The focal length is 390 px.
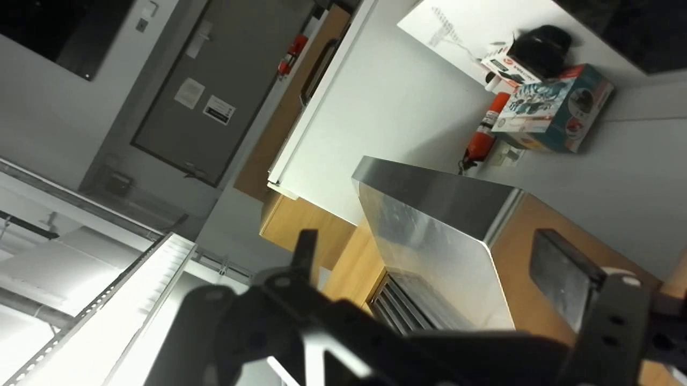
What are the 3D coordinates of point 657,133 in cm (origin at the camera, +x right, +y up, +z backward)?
(81.4, 15.7, -102.5)

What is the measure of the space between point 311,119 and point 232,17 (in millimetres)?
2664

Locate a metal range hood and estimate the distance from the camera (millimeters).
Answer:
(439,252), 607 millimeters

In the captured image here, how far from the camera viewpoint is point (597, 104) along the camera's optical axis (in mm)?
1213

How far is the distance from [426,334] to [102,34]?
4.059m

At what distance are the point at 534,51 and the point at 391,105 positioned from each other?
62.6 cm

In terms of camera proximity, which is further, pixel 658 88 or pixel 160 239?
pixel 160 239

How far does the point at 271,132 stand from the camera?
3.174m

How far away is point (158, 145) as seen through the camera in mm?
3744

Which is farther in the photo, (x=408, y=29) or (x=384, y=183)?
(x=408, y=29)

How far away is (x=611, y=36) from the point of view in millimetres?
1046

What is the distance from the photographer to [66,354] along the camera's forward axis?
1.345 metres

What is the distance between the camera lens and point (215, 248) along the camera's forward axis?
11.485 feet

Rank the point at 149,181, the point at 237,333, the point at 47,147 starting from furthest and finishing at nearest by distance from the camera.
the point at 149,181 → the point at 47,147 → the point at 237,333

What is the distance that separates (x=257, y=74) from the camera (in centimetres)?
382.0

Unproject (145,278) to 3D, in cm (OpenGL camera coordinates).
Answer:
(-104.9, -44.8, -206.7)

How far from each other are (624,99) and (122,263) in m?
2.732

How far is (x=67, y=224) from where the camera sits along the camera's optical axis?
272.1 cm
